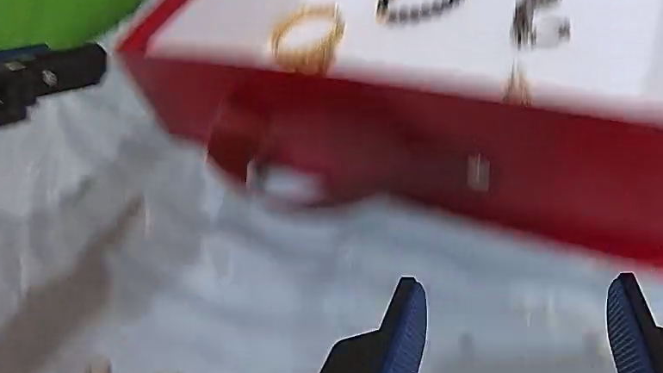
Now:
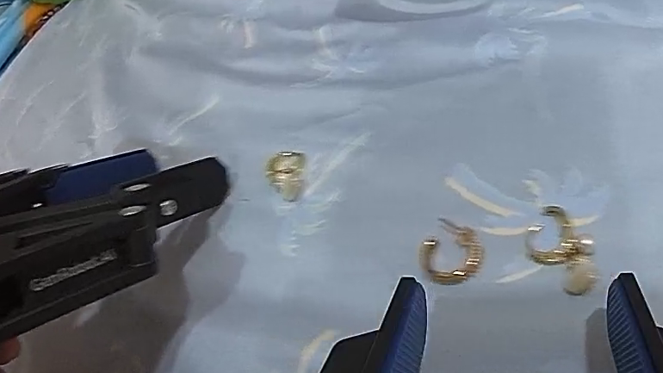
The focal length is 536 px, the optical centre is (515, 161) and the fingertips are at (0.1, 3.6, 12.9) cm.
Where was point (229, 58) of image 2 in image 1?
[128, 242]
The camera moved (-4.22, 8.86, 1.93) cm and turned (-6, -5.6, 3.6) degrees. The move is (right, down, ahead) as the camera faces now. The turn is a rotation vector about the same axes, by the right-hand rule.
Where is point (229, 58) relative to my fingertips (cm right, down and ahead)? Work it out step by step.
In image 1: (128, 242)
Lens distortion: too large to triangulate
Depth: about 25.6 cm
Right of the camera: about -15.5 cm
Down from the camera: about -5.6 cm
From the fingertips = (right, down, depth) - fingertips = (-15.5, -5.6, 25.6) - (0.1, 3.6, 12.9) = (-15.6, -9.2, 12.7) cm
Between the fingers? no
